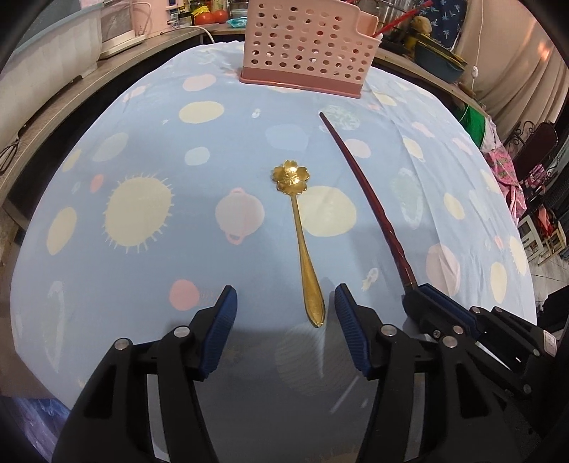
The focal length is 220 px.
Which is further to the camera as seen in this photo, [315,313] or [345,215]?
[345,215]

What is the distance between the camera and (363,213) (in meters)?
0.162

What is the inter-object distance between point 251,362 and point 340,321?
5.4 cm

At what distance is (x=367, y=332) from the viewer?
7.7 centimetres

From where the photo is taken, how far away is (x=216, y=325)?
0.084 meters

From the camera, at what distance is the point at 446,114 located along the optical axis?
351 millimetres

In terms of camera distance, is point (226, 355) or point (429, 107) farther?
point (429, 107)

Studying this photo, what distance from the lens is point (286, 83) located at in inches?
9.98

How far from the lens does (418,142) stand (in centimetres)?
23.4

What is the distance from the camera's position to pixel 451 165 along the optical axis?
226 mm

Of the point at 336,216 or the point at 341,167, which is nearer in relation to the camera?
the point at 336,216

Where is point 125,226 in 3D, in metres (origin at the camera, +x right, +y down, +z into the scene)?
(-0.118, -0.003, 0.131)

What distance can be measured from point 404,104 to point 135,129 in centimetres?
42.1

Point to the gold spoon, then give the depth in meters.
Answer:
[302,246], 0.143 meters

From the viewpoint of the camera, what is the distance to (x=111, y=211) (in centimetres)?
13.5

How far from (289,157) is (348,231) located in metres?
0.081

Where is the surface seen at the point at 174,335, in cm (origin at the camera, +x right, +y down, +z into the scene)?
(-4.4, 4.1, 7.1)

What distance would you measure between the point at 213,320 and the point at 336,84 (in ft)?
1.058
